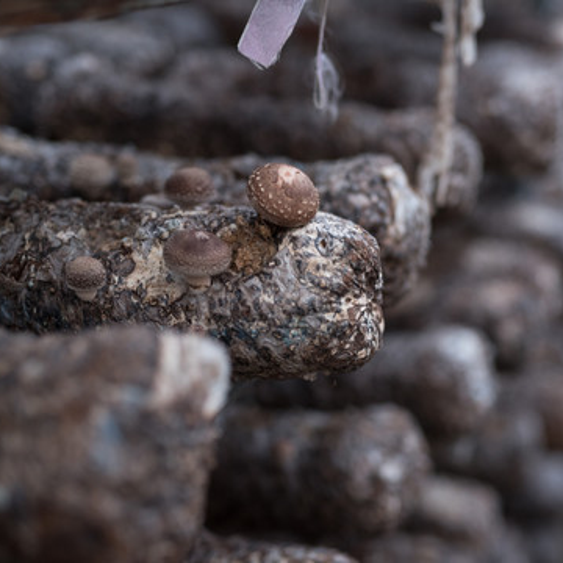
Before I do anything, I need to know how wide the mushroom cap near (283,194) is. Around 4.7 cm
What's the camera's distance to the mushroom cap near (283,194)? Around 69.1 cm
